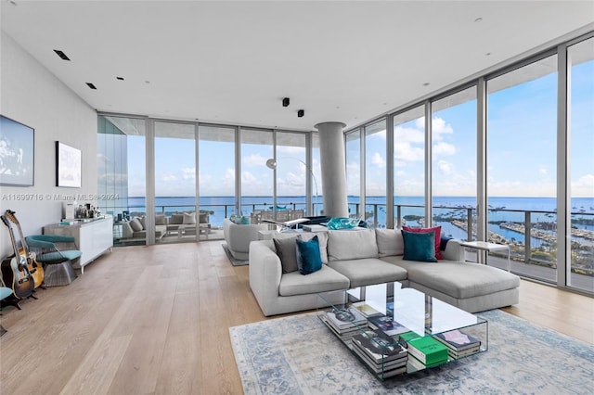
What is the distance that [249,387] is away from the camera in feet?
5.58

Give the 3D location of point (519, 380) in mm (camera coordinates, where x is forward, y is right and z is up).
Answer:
(1730, 1425, -1175)

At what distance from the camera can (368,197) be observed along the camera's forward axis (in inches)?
287

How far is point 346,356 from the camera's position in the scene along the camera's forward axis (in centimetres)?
199

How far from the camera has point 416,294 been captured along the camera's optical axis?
2537mm

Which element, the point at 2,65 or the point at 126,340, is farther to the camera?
the point at 2,65

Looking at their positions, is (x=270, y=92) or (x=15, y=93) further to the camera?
(x=270, y=92)

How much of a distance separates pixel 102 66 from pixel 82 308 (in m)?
3.20

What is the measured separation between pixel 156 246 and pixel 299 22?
5.57 metres

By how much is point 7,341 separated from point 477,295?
4.16 meters

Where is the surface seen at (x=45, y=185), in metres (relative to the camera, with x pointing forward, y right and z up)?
(3.94, -3.66, 0.17)

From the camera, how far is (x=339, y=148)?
673 cm

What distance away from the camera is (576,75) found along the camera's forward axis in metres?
3.34

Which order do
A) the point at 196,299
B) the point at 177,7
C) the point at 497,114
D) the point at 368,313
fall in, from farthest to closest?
1. the point at 497,114
2. the point at 196,299
3. the point at 177,7
4. the point at 368,313

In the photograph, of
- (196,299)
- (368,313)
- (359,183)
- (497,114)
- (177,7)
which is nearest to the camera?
(368,313)

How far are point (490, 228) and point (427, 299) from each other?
8.77ft

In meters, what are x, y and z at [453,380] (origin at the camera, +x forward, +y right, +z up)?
(1.75, 1.01, -1.19)

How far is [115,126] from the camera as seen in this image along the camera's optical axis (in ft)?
20.3

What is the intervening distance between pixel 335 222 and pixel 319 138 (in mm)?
3377

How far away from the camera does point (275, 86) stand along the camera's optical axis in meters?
4.57

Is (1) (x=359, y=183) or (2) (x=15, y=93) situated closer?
(2) (x=15, y=93)

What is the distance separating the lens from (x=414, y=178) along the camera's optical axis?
5.68m

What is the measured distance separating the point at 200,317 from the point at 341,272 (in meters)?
1.53
